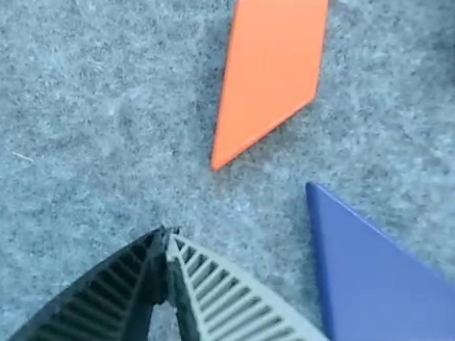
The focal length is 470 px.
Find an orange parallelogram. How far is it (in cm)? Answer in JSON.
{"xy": [276, 52], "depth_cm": 12.6}
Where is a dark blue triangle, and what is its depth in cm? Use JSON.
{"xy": [385, 286], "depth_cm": 12.1}
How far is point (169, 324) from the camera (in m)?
0.129
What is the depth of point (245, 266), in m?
0.130
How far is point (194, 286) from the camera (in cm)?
10.2
